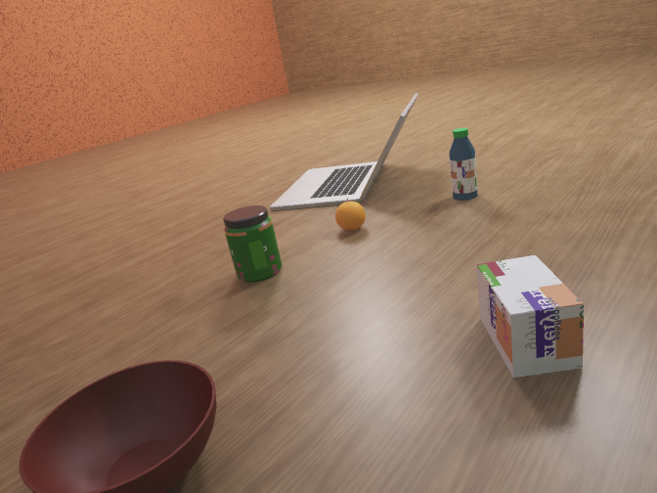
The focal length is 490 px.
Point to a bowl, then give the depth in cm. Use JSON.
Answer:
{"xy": [124, 432], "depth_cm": 52.3}

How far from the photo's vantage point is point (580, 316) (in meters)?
0.486

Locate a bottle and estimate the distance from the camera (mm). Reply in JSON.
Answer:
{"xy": [462, 166], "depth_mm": 1011}

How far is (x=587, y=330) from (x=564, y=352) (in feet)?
0.282

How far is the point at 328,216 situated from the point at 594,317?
2.034 ft

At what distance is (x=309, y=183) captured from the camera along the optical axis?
1347 mm

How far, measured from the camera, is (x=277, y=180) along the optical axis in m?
1.496

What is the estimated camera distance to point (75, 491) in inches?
17.85

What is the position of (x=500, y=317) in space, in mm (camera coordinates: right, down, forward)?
(182, 75, 526)

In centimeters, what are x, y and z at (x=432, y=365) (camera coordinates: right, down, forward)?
(11.7, 13.3, 55.6)

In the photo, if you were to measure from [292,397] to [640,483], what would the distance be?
1.064ft

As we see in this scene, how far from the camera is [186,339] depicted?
70.5 cm

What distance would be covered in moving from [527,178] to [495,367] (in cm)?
67.9

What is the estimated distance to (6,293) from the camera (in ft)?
3.306

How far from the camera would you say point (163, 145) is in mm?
2729

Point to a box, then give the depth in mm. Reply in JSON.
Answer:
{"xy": [531, 316], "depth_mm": 485}

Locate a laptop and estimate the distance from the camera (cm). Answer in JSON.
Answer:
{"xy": [337, 180], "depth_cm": 131.9}

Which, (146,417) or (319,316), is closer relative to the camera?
(146,417)

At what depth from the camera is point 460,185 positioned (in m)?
1.028

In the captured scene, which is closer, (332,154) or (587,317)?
(587,317)
